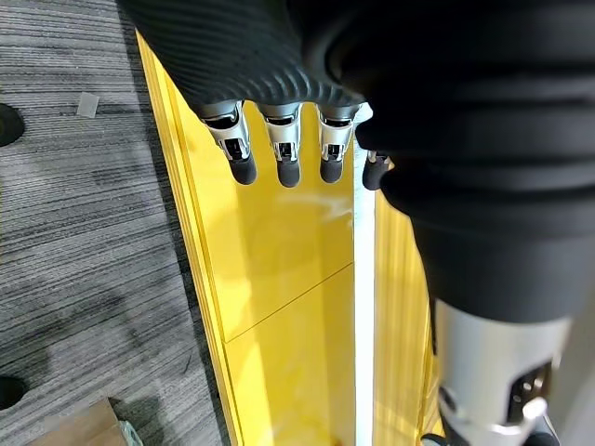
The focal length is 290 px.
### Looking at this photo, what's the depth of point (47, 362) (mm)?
457mm.

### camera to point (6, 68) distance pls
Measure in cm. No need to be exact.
38cm.

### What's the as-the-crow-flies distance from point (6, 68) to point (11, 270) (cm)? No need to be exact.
27cm.

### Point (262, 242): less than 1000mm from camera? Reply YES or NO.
YES.

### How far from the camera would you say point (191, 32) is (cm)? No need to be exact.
7cm.

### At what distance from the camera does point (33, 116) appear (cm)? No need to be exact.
40cm.

